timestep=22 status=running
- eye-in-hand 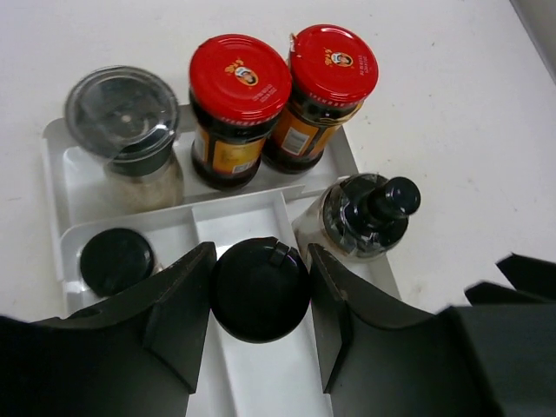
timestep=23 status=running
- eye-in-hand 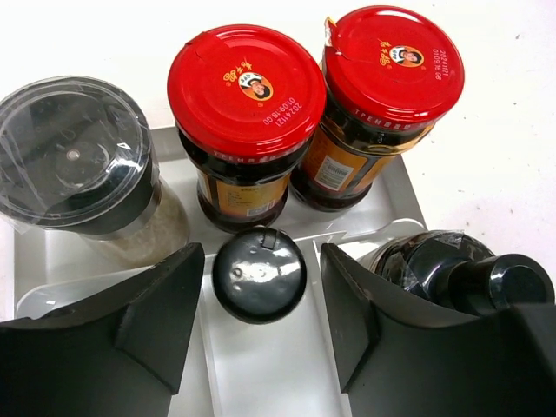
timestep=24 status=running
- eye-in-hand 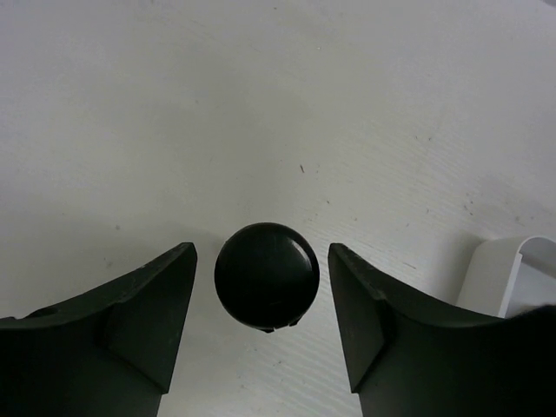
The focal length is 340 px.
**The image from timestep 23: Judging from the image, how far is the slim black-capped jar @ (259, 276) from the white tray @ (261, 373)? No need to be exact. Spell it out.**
twelve centimetres

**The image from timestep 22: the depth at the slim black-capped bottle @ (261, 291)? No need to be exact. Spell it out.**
thirteen centimetres

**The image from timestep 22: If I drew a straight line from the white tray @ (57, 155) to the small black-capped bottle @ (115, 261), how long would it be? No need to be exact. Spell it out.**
seventeen centimetres

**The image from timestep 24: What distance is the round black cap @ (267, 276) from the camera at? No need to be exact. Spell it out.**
thirteen centimetres

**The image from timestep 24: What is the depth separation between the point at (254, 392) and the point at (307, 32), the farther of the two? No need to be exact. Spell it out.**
five centimetres

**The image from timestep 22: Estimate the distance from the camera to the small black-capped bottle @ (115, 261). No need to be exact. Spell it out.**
nineteen centimetres

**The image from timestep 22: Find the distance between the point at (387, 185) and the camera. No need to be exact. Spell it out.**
twenty centimetres

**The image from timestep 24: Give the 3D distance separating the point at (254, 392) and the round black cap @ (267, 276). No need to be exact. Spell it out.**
thirteen centimetres

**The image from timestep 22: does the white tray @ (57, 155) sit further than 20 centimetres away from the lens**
yes

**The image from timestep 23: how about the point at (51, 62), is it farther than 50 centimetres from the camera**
no

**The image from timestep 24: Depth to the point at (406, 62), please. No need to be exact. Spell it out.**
twenty-seven centimetres

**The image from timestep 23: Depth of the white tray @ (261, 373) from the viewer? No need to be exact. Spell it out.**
twenty-three centimetres

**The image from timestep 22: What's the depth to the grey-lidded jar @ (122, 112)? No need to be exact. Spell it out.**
nineteen centimetres

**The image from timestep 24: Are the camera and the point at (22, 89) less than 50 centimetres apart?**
yes

